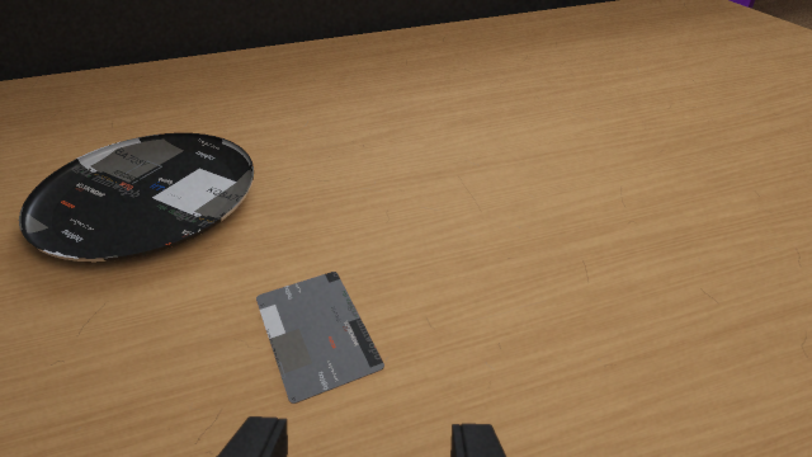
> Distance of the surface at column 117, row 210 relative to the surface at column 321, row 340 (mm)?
215 mm
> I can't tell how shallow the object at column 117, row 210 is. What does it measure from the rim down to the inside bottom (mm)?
9 mm
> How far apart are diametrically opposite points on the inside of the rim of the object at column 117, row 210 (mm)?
168 mm
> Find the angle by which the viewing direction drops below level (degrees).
39°
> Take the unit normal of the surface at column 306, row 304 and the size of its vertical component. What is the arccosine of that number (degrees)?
0°
